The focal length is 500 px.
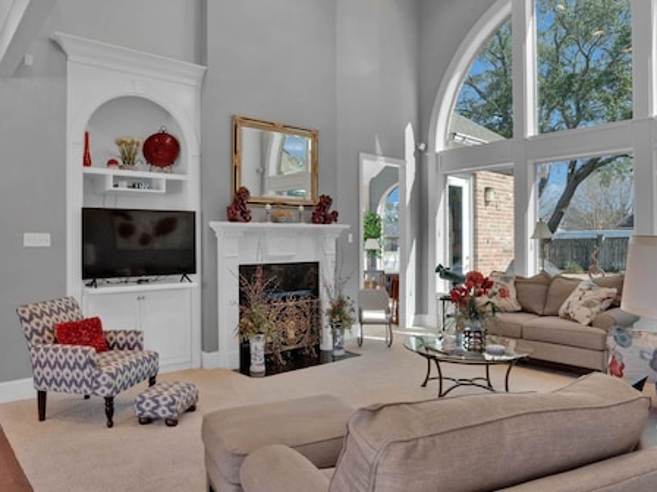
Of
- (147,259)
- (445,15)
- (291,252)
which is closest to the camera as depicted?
(147,259)

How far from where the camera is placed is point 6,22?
3.25 meters

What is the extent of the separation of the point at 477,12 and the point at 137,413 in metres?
6.81

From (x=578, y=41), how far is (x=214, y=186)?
192 inches

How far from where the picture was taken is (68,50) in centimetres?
418

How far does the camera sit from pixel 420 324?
7.69 m

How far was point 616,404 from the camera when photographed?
1280 millimetres

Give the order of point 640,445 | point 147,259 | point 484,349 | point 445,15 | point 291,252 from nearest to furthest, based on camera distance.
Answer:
point 640,445 → point 484,349 → point 147,259 → point 291,252 → point 445,15

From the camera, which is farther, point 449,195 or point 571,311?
point 449,195

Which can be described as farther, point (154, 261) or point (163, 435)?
point (154, 261)

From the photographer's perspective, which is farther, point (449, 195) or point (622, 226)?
point (449, 195)

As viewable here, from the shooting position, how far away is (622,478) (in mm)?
1163

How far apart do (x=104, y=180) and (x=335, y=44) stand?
3.54m

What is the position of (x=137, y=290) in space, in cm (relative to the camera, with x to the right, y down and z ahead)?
(-180, 42, 455)

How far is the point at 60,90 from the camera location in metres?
4.18

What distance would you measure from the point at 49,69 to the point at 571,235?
19.7ft

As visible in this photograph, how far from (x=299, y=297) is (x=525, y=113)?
3.83 m

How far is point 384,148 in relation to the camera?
7.23m

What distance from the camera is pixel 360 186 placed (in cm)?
672

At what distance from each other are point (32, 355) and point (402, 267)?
5.31m

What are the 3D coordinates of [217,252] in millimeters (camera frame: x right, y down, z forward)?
(-1174, 69, 5168)

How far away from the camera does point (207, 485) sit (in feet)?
8.12

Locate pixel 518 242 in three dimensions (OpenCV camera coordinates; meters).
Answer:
(2.51, -0.05, 6.78)
